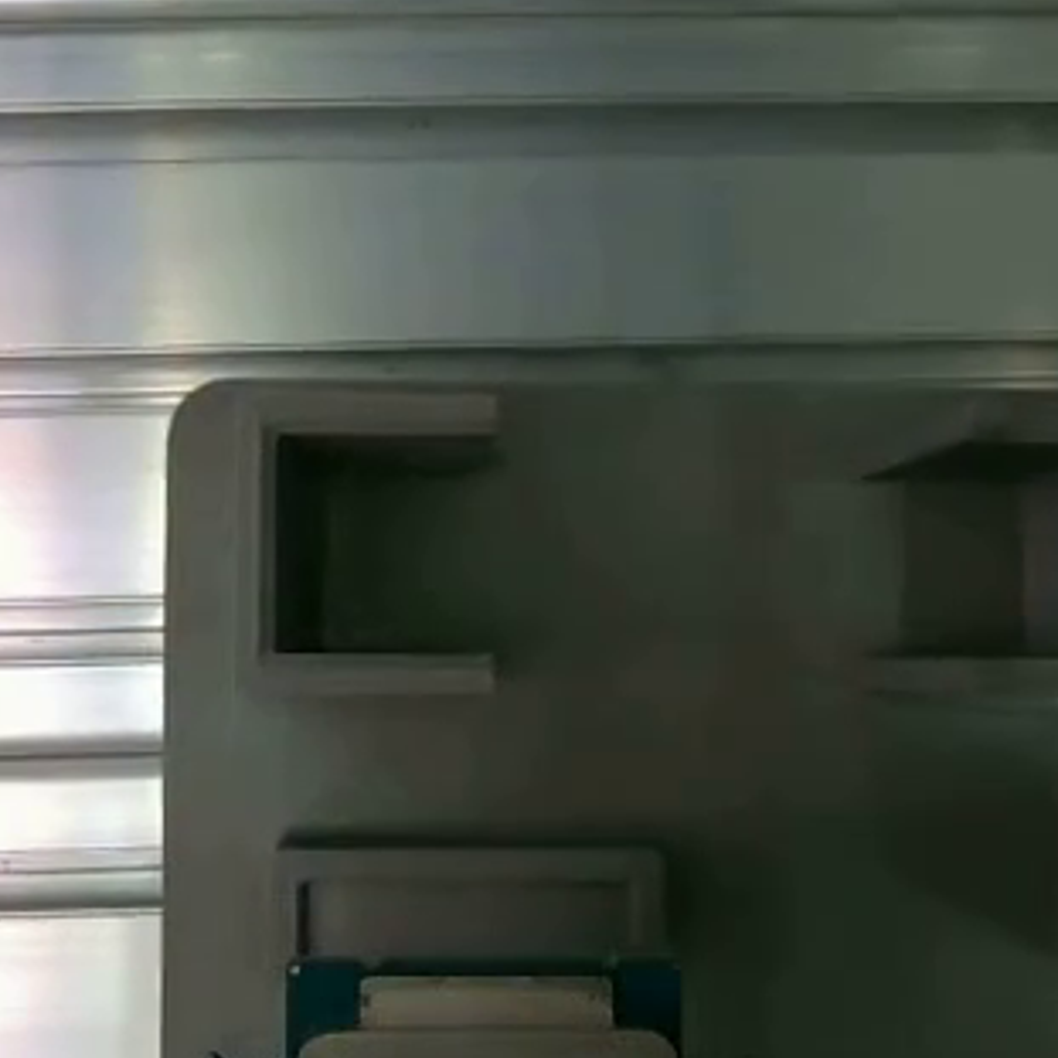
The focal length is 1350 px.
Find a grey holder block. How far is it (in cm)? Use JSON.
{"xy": [1056, 522], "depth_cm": 20.1}
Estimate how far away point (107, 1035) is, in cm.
21.4
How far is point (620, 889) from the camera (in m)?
0.199
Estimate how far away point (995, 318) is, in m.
0.219
